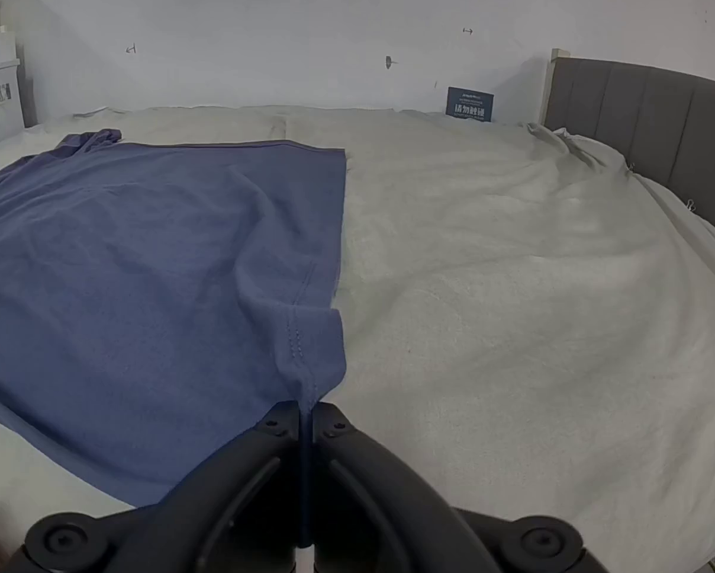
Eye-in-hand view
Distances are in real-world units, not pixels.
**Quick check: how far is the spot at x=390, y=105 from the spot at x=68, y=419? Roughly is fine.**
120 cm.

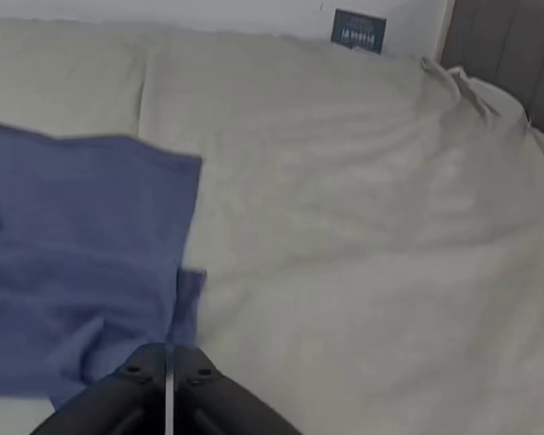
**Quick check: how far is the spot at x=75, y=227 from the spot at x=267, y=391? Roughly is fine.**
19 cm.

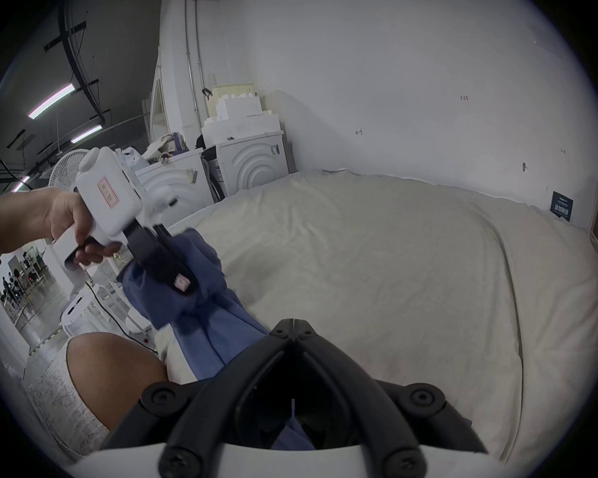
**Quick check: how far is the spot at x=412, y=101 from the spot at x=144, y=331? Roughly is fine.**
200 cm.

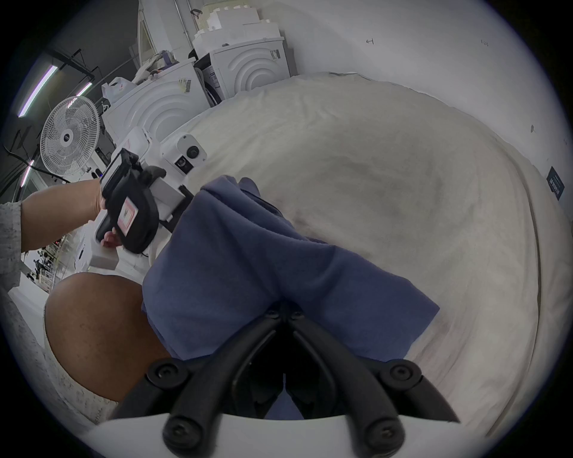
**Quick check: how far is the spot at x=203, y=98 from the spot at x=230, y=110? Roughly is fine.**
44 cm.

